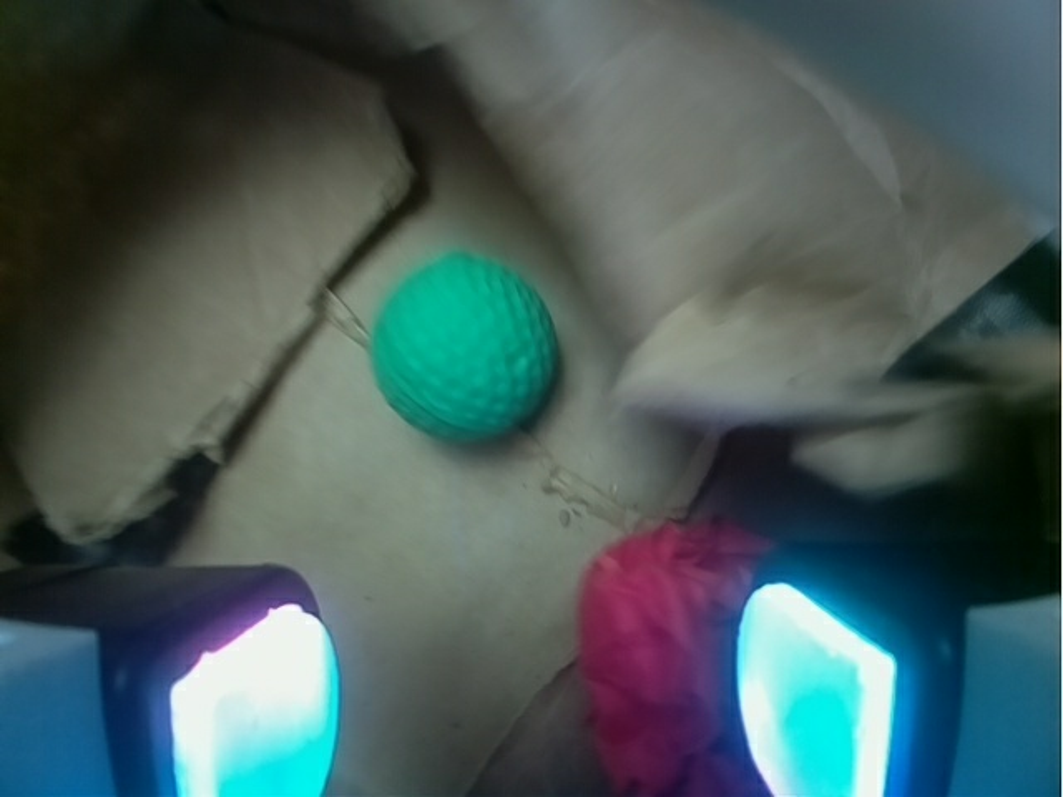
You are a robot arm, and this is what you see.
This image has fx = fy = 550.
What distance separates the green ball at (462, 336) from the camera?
It's 4.2 in away.
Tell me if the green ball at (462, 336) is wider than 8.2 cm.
no
